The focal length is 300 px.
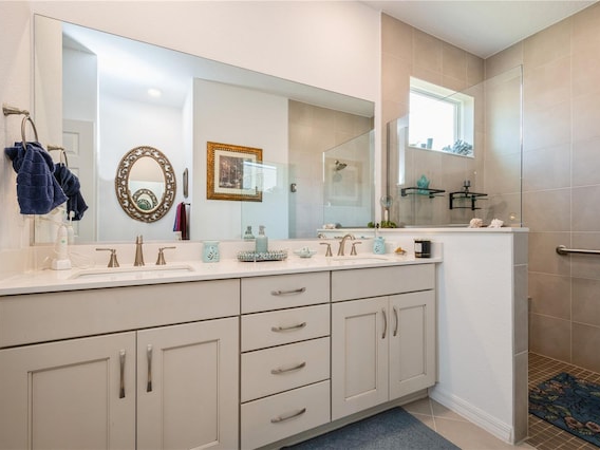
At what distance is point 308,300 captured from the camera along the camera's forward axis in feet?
4.55

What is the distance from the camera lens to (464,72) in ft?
9.33

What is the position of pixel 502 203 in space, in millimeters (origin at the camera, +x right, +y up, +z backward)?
(1385, 149, -1995)

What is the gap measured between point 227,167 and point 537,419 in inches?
87.6

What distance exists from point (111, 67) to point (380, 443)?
229 cm

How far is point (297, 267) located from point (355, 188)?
116cm

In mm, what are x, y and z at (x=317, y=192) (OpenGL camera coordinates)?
(128, 232, -2128)

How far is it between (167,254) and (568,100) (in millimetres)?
3133

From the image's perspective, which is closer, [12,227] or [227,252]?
[12,227]

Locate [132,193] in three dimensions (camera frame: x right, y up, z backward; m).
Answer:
(-0.86, 0.16, -1.57)

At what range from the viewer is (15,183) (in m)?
1.22

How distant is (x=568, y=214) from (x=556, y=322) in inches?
34.2

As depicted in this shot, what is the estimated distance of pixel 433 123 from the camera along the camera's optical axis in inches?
95.7

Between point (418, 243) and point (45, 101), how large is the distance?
209cm

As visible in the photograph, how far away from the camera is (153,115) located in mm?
1602

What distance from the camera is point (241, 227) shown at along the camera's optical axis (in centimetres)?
183

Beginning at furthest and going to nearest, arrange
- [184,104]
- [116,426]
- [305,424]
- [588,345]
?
[588,345], [184,104], [305,424], [116,426]

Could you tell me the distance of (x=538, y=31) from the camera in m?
2.51

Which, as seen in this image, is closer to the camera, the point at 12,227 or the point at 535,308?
the point at 12,227

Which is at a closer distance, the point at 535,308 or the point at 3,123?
the point at 3,123

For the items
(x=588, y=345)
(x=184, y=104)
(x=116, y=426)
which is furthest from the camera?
(x=588, y=345)

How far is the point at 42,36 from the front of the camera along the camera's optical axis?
4.62ft

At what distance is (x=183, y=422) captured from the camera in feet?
3.71
